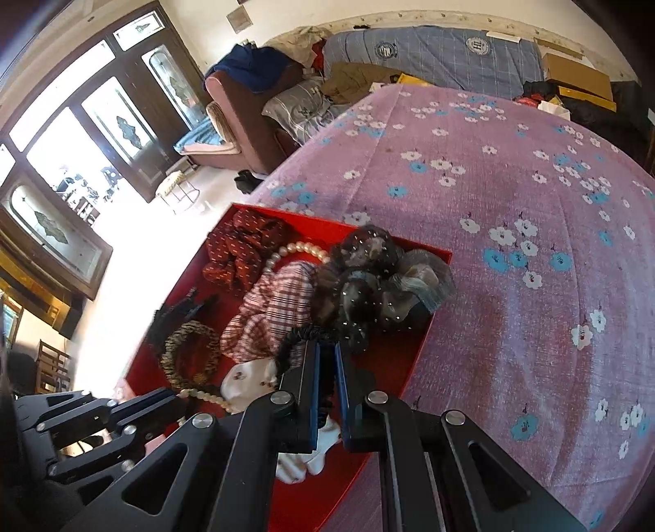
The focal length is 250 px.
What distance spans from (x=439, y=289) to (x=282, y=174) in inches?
10.76

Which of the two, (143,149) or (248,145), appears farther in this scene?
(143,149)

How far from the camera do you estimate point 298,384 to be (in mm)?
89

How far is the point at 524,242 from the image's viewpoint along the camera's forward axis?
0.18 m

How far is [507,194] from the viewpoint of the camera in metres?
0.21

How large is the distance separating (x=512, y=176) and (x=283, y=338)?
0.31 metres

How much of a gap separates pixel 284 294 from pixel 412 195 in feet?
0.59

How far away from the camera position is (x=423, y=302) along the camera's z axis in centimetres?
13.5

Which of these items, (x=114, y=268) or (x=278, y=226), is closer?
(x=278, y=226)

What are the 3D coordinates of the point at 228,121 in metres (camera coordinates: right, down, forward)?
(-0.651, -1.103, 1.380)

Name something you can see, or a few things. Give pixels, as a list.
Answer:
- black hair tie (303, 338)

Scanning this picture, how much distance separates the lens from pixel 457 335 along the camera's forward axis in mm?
167

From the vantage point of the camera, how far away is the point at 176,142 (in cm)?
252.3

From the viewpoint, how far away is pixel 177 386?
177 mm

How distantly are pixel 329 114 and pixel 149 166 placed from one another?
2.63 m

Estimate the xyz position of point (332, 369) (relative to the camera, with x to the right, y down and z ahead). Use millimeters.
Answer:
(4, 42, 118)

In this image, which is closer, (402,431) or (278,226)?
(402,431)

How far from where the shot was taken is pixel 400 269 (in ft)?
0.51
